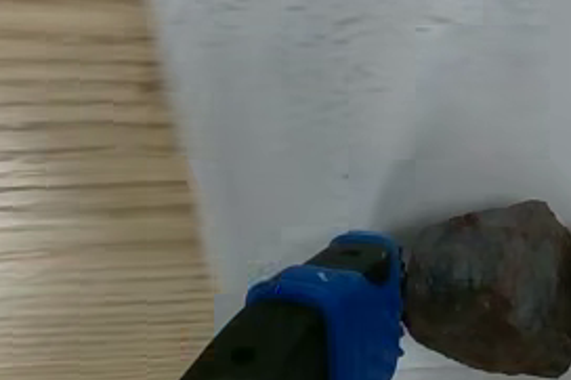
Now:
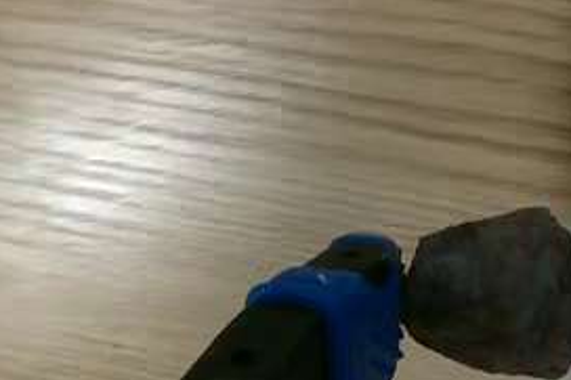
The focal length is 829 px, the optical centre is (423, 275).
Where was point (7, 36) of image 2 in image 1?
out of view
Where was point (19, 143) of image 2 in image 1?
out of view
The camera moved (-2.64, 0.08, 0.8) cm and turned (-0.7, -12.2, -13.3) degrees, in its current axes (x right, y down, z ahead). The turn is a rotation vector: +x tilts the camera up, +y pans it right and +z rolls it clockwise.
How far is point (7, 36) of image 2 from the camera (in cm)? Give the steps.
Same point in image 1: out of view, so can't triangulate
Depth ≈ 14.1 cm
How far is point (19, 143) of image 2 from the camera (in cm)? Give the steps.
Same point in image 1: out of view, so can't triangulate
Depth ≈ 15.3 cm
